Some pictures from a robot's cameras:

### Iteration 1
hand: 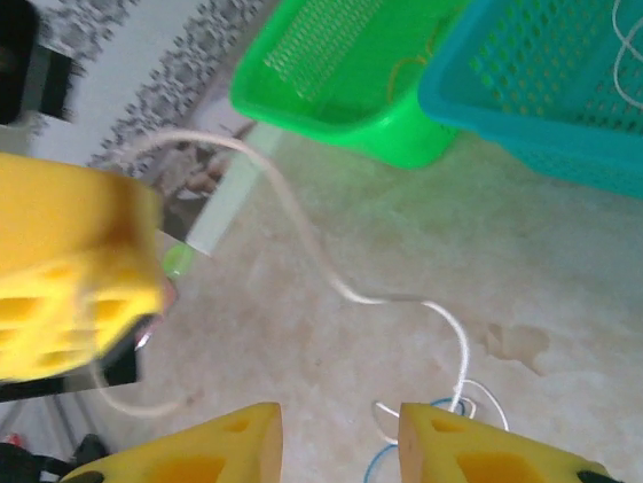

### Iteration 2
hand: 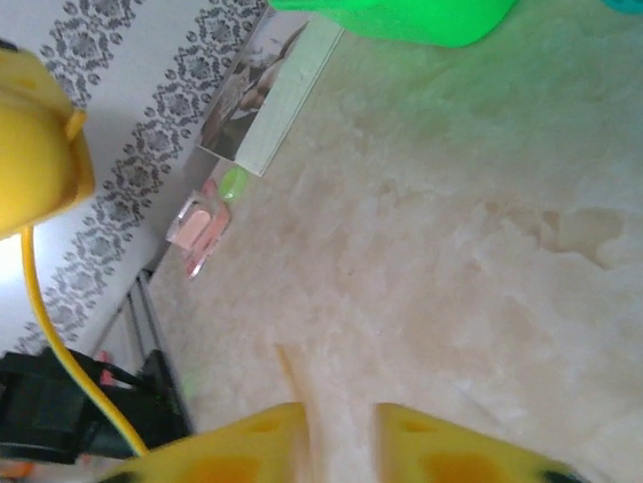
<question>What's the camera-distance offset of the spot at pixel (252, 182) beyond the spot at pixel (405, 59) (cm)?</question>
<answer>13.5 cm</answer>
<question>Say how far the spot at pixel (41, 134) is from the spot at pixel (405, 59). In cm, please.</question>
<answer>36.5 cm</answer>
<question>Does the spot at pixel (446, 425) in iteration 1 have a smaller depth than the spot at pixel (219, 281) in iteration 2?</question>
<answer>yep</answer>
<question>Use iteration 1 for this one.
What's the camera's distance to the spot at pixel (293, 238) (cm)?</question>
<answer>45.2 cm</answer>
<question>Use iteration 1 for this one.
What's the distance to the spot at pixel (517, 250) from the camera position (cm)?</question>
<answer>30.3 cm</answer>
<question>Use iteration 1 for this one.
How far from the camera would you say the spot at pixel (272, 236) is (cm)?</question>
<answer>47.4 cm</answer>
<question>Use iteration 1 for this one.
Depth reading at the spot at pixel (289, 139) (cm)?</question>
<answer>54.1 cm</answer>
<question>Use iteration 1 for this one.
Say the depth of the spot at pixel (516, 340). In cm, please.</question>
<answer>27.6 cm</answer>
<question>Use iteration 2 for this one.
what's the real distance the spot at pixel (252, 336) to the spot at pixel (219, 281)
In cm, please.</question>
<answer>11.1 cm</answer>
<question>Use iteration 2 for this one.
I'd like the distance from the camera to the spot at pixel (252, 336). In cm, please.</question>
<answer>38.9 cm</answer>
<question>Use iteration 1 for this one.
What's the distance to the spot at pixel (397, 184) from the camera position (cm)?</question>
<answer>40.1 cm</answer>
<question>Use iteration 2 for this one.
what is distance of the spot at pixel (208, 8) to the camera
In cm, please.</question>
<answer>63.5 cm</answer>
